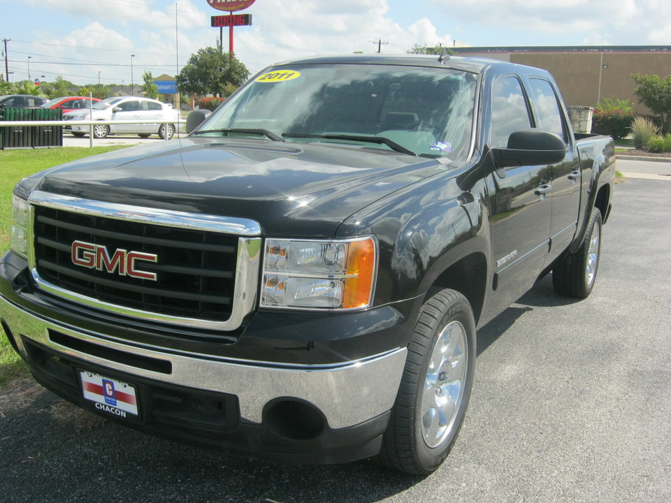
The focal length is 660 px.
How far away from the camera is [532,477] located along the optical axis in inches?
116

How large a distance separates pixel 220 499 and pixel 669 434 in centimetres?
230

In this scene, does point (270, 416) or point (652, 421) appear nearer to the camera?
point (270, 416)

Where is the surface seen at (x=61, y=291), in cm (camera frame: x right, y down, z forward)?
(-110, 16, 264)

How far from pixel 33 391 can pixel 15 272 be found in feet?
3.58

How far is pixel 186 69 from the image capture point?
50.8m

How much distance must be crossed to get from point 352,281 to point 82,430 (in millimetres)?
1810

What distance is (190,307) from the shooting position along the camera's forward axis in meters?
2.38

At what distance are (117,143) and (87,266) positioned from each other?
17.1 meters

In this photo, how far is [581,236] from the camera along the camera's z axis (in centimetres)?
533

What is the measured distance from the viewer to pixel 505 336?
16.0ft

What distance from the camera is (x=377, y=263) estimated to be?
7.71 ft

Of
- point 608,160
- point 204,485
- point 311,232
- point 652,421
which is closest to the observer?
point 311,232

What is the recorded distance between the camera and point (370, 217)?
7.79ft

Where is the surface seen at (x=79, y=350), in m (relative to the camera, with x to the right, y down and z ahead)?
(-1.00, 0.38, 2.55)

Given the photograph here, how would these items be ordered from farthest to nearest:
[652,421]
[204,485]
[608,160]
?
1. [608,160]
2. [652,421]
3. [204,485]

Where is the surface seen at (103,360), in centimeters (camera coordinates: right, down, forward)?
(-88, 41, 248)

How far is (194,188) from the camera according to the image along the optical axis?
245cm

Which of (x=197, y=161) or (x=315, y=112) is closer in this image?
(x=197, y=161)

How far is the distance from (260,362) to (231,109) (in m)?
2.38

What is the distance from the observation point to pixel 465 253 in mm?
2910

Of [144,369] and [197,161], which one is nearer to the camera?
[144,369]

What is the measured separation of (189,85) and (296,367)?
5193 cm
